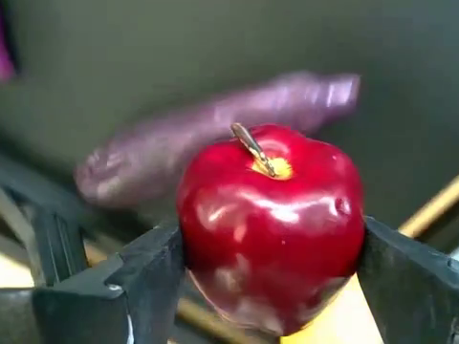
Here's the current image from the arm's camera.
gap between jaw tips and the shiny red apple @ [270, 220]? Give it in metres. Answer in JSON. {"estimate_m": 0.027}
